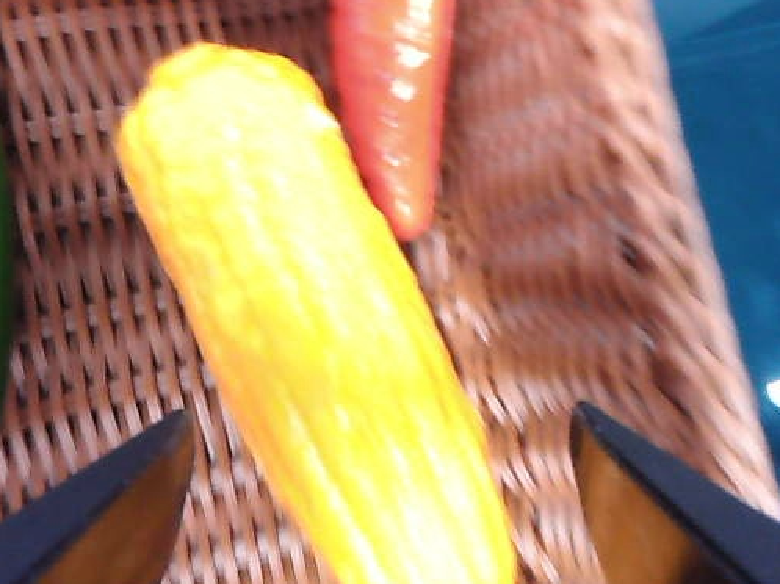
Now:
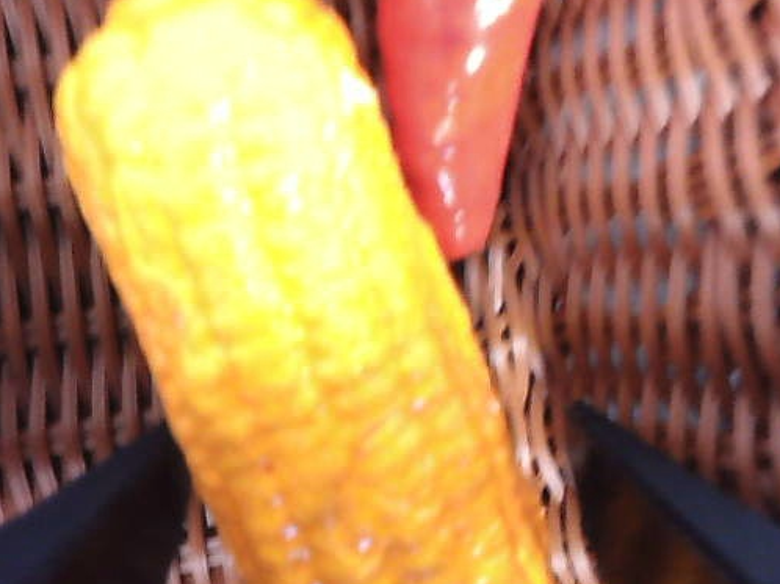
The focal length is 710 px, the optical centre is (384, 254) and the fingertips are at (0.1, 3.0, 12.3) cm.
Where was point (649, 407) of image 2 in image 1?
[554, 338]
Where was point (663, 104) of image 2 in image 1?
[537, 115]
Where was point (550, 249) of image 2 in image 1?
[479, 233]
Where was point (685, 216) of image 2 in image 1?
[559, 194]
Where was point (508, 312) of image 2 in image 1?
[453, 283]
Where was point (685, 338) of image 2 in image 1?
[569, 281]
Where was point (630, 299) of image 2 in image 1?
[533, 260]
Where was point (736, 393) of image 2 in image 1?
[607, 317]
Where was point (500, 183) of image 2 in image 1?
[437, 184]
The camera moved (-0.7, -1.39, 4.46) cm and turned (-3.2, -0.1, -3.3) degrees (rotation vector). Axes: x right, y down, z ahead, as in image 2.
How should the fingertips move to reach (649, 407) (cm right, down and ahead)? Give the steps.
In image 1: (554, 338)
Lens distortion: small
Corrected for the turn = (554, 338) rotated by (3.2, 0.1, 3.3) degrees = (550, 308)
Disparity in x = 550 − 649 = -99 px
Pixels from centre = 550 − 384 = 166 px
Depth = (focal length × move right − pixels from centre × move ahead) / disparity = (710 × (-0.7) − 166 × 4.46) / (-99) = (-497 − 740.36) / (-99) = -1237.36 / (-99) = 12.5 cm
Right of the camera = (x − centre x) × depth / focal length = (649 − 384) × 12.5 / 710 = 4.7 cm
Down from the camera = (y − centre y) × depth / focal length = (407 − 254) × 12.5 / 710 = 2.7 cm
Offset = (right, down, depth) − fingertips = (4.7, 2.7, 12.5) − (0.1, 3.0, 12.3) = (4.6, -0.3, 0.2) cm
Between the fingers? maybe
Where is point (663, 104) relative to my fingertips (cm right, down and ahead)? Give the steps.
In image 1: (537, 115)
Lens distortion: small
Corrected for the turn = (537, 115) rotated by (3.2, 0.1, 3.3) degrees = (549, 83)
Disparity in x = 549 − 663 = -114 px
Pixels from centre = 549 − 384 = 165 px
Depth = (focal length × move right − pixels from centre × move ahead) / disparity = (710 × (-0.7) − 165 × 4.46) / (-114) = (-497 − 735.9) / (-114) = -1232.9 / (-114) = 10.8 cm
Right of the camera = (x − centre x) × depth / focal length = (663 − 384) × 10.8 / 710 = 4.2 cm
Down from the camera = (y − centre y) × depth / focal length = (104 − 254) × 10.8 / 710 = -2.3 cm
Offset = (right, down, depth) − fingertips = (4.2, -2.3, 10.8) − (0.1, 3.0, 12.3) = (4.1, -5.3, -1.5) cm
Between the fingers? no
